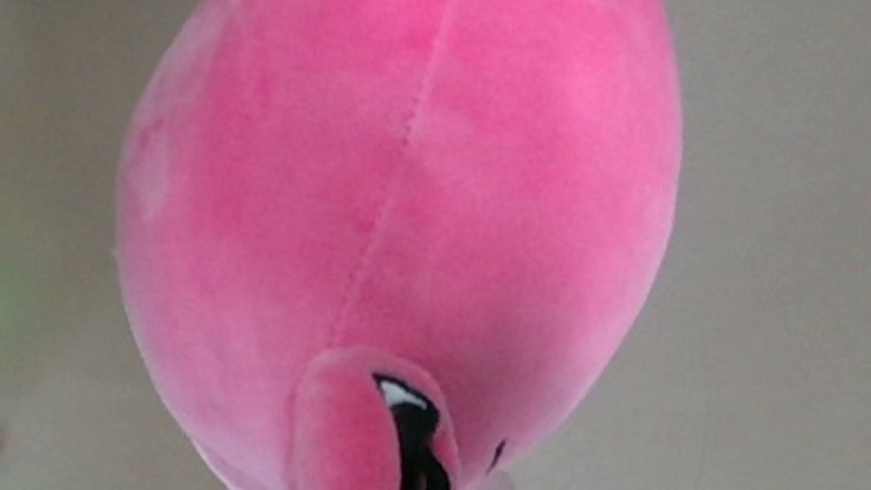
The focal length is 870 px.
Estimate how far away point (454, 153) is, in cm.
16.6
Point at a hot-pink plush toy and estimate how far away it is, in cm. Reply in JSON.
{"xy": [402, 147], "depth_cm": 16.3}
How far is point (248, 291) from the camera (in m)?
0.16
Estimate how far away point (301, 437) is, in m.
0.14
